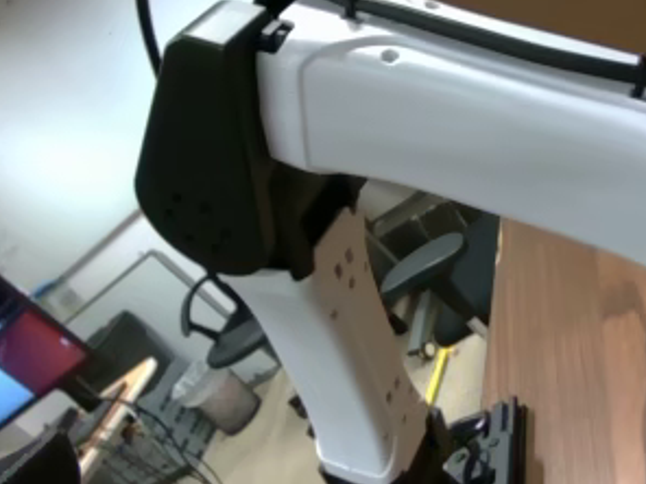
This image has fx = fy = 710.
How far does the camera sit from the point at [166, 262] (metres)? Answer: ~3.17 m
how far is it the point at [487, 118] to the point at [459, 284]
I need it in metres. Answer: ~1.47 m
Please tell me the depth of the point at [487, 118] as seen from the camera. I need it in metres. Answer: ~0.21 m
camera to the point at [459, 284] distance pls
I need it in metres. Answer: ~1.65 m
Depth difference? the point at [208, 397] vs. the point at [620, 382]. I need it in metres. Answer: ~2.72 m
